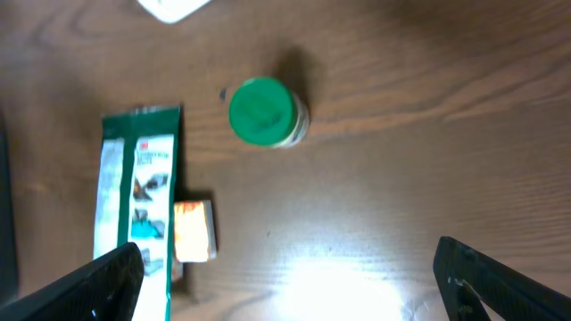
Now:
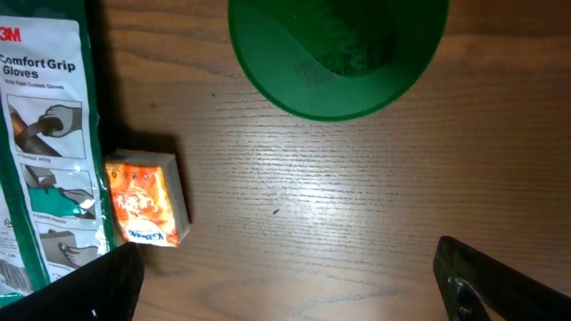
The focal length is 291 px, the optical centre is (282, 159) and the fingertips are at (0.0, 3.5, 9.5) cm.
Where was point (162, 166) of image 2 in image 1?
[203, 202]
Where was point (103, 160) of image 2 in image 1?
[173, 202]
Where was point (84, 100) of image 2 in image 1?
[169, 170]
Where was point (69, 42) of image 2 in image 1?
[168, 143]
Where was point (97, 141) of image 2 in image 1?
[172, 191]
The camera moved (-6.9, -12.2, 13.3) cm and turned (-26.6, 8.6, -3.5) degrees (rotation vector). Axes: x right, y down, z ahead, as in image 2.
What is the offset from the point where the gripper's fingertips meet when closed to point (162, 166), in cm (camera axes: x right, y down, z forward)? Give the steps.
In image 1: (203, 202)
Lens distortion: small
Without the rotation = (203, 202) rotated by (26.6, -8.6, 3.5) degrees = (150, 55)
Disparity in y = 55 - 166 = -111 px
Pixels from centre = 55 - 159 = -104 px
Depth = (focal length * move down - pixels from centre * move ahead) / disparity = (291 * (-12.2) - (-104) * 13.3) / (-111) = (-3550.2 - (-1383.2)) / (-111) = -2167 / (-111) = 19.5 cm
Right of the camera = (x - centre x) * depth / focal length = (162 - 282) * 19.5 / 291 = -8.0 cm
Down from the camera = (y - centre y) * depth / focal length = (166 - 159) * 19.5 / 291 = 0.5 cm
From the fingertips = (right, down, depth) - fingertips = (-8.0, 0.5, 19.5) - (0.0, 3.5, 9.5) = (-8.0, -3.0, 10.0) cm
If I closed now, would that point be between the fingertips? no
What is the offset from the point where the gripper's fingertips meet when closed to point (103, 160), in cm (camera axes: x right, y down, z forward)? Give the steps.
In image 1: (173, 202)
Lens distortion: small
Without the rotation = (173, 202) rotated by (26.6, -8.6, 3.5) degrees = (114, 52)
Disparity in y = 52 - 160 = -108 px
Pixels from centre = 52 - 159 = -107 px
Depth = (focal length * move down - pixels from centre * move ahead) / disparity = (291 * (-12.2) - (-107) * 13.3) / (-108) = (-3550.2 - (-1423.1)) / (-108) = -2127.1 / (-108) = 19.7 cm
Right of the camera ≈ -12.3 cm
Down from the camera ≈ 0.1 cm
From the fingertips = (right, down, depth) - fingertips = (-12.3, 0.1, 19.7) - (0.0, 3.5, 9.5) = (-12.3, -3.4, 10.2) cm
If I closed now, would that point be between the fingertips? no
